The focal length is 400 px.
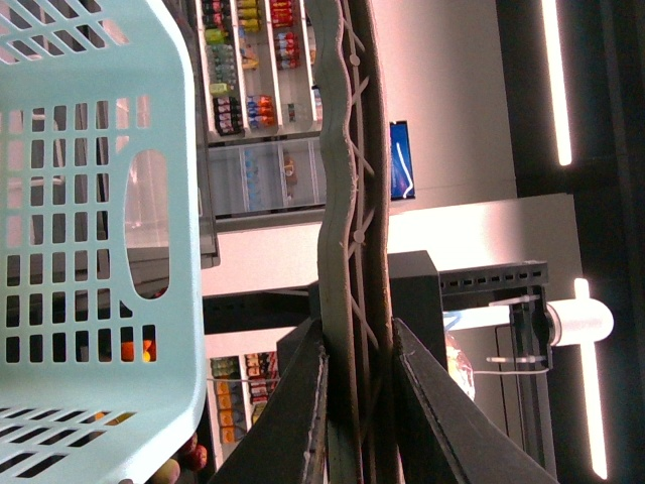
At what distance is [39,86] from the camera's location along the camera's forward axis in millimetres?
290

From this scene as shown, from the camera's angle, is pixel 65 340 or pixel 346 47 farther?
pixel 65 340

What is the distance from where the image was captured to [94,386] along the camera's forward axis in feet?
0.911

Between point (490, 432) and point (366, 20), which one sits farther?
point (366, 20)

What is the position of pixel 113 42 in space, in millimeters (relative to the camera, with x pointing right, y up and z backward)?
(-142, 139, -271)

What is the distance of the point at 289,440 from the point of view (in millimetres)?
62

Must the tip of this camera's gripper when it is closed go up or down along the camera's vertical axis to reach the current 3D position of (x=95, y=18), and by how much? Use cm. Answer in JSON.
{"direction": "up", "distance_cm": 16.4}

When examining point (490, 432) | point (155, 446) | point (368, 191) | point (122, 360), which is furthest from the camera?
point (122, 360)

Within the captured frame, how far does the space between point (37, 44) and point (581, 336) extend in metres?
0.855

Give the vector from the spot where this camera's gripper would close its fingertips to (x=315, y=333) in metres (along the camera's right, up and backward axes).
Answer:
(-0.010, 0.004, 0.023)

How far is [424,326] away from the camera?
0.300m

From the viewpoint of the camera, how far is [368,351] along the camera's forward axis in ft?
0.287

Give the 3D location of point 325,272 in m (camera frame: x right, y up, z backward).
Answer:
(0.001, -0.006, -0.089)

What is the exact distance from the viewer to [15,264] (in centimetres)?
29.0

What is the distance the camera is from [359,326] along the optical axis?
0.087m

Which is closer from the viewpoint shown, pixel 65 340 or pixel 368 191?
pixel 368 191

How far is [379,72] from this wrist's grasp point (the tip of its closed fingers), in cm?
6.6

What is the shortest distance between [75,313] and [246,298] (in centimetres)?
41.0

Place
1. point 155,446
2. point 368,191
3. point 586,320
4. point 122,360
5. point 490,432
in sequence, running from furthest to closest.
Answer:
point 586,320
point 122,360
point 155,446
point 368,191
point 490,432

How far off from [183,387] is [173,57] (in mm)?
235

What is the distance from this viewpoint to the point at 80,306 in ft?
0.983

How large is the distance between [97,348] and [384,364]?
26.6cm

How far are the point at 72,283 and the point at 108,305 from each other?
0.029 meters

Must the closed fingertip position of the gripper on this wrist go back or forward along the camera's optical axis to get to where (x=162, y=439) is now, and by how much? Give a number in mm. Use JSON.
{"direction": "forward", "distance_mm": 120}

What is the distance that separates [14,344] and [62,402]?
0.187 feet

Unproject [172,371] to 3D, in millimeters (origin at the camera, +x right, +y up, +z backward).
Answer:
(-104, -87, -277)

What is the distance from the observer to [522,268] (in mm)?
723
